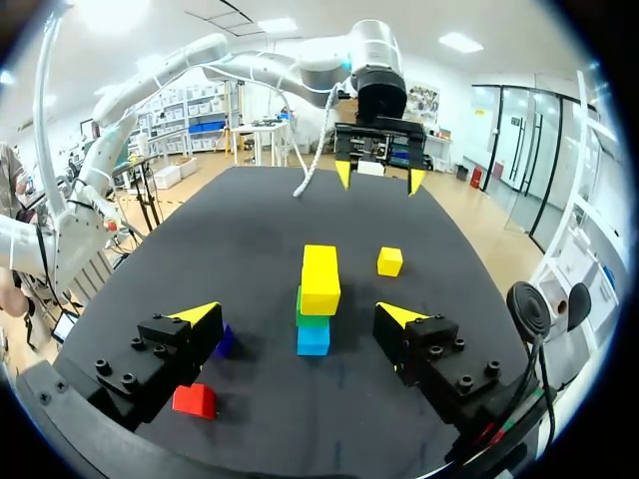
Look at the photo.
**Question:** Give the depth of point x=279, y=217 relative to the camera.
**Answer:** Around 42.1 cm

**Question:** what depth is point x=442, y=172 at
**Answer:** Around 379.4 cm

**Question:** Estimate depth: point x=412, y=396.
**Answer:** Around 14.2 cm

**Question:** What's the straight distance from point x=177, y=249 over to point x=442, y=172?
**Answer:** Around 492.4 cm

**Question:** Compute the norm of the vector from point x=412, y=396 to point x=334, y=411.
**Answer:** Around 8.0 cm

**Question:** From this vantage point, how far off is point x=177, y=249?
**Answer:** Around 32.0 cm

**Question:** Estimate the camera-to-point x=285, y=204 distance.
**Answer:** Around 46.7 cm

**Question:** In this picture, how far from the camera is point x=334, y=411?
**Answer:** Around 13.9 cm

